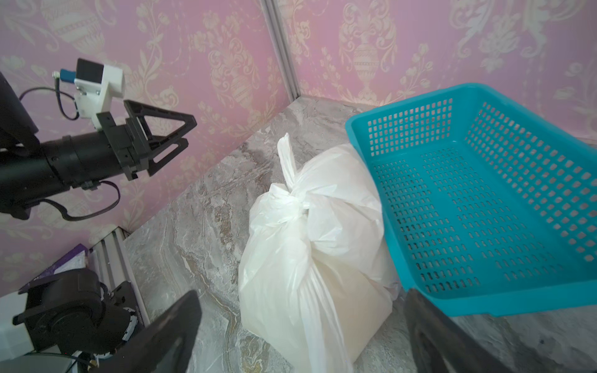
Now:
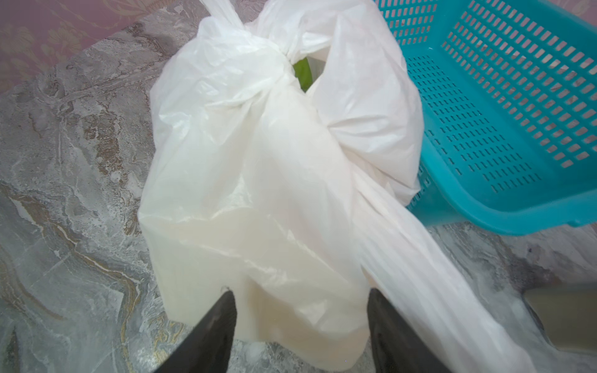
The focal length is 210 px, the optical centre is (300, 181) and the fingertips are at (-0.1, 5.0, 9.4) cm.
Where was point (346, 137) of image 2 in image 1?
[322, 247]
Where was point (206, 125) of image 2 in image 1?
[264, 232]
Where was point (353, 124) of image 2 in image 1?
[323, 242]
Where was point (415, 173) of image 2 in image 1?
[369, 267]
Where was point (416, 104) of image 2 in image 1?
[361, 232]
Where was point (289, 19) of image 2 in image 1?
[303, 190]
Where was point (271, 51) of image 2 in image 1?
[294, 202]
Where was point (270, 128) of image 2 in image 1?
[283, 240]
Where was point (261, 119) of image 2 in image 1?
[282, 234]
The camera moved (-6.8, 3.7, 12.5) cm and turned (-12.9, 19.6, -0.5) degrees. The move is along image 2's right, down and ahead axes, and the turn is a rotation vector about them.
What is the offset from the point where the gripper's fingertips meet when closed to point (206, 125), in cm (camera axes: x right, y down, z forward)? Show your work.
Match in image 1: (264, 232)
Lens distortion: small, but non-square pixels can throw off triangulation
Depth by eye ≈ 11.7 cm
Right of the camera = (x - centre x) * depth / focal length = (206 - 300) * 11.7 / 210 = -5.2 cm
Down from the camera = (y - centre y) * depth / focal length = (125 - 181) * 11.7 / 210 = -3.1 cm
Offset = (right, down, depth) - fingertips = (-5.2, -3.1, 11.7) - (-0.1, 5.0, 9.4) = (-5.1, -8.1, 2.3) cm
Between the fingers? no
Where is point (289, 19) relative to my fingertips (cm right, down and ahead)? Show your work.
Match in image 1: (303, 190)
Lens distortion: small, but non-square pixels can throw off triangulation
Depth by eye ≈ 12.8 cm
Right of the camera ≈ -0.7 cm
Down from the camera ≈ -9.3 cm
Offset = (right, down, depth) - fingertips = (-0.7, -9.3, 12.8) - (-0.1, 5.0, 9.4) = (-0.6, -14.3, 3.4) cm
Between the fingers? no
